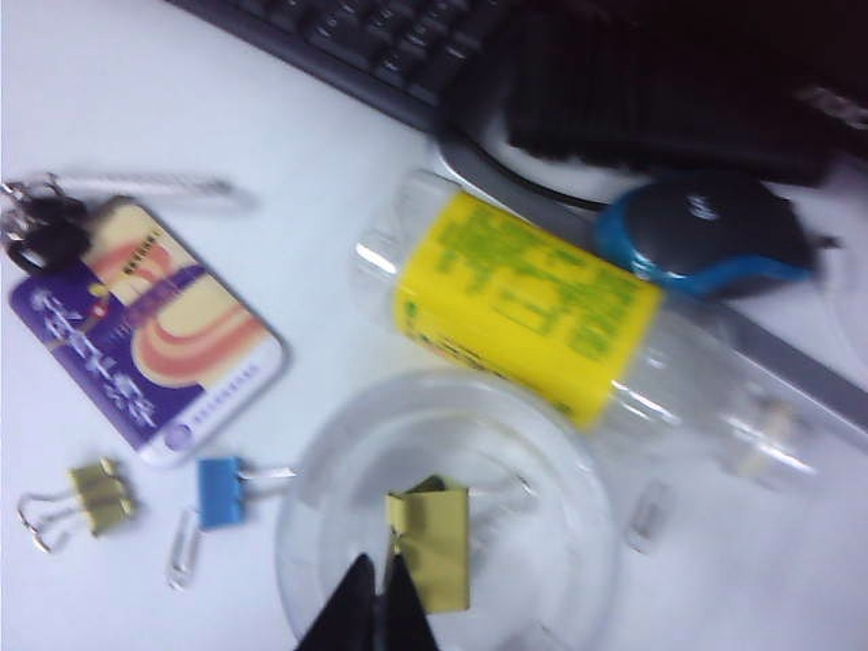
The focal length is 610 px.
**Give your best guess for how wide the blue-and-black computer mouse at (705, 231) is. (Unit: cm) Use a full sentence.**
The real-world width of the blue-and-black computer mouse at (705, 231) is close to 5.2 centimetres.

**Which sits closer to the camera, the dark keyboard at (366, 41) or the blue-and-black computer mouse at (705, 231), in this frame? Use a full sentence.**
Looking at the dark keyboard at (366, 41) and the blue-and-black computer mouse at (705, 231), what sits nearer the lens is the blue-and-black computer mouse.

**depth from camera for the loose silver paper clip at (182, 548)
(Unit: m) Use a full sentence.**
The loose silver paper clip at (182, 548) appears at a camera distance of 0.234 metres.

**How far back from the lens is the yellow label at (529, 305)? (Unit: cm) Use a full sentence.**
From where the picture was taken, the yellow label at (529, 305) is about 21.1 centimetres away.

